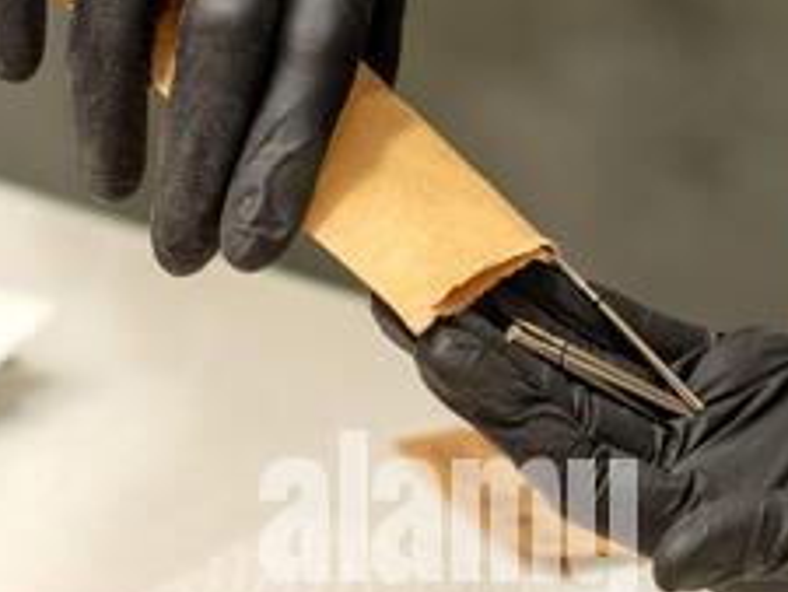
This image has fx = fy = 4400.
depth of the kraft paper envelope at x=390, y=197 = 4 ft
